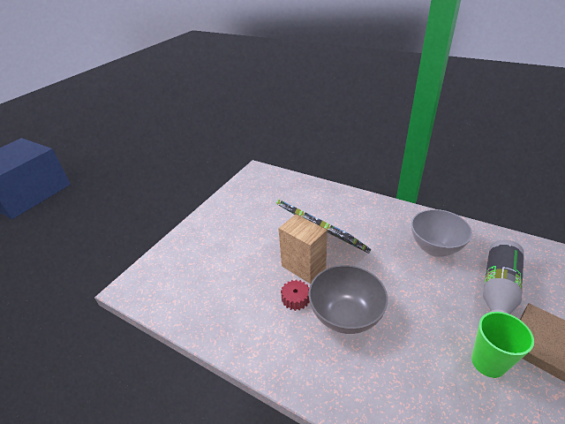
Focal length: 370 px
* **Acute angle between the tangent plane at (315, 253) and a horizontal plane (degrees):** 90
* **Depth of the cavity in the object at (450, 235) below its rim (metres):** 0.058
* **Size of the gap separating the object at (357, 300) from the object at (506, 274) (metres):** 0.170
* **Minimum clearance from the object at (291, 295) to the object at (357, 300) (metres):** 0.011
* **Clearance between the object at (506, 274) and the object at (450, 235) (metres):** 0.044
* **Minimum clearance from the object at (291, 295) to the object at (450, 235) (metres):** 0.241
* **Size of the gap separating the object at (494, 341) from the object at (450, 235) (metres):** 0.165
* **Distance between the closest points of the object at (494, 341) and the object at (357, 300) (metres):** 0.136
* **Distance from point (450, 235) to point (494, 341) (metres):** 0.254
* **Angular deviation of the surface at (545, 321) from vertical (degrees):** 90
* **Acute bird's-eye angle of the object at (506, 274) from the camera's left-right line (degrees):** 62
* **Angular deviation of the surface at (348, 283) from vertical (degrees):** 37
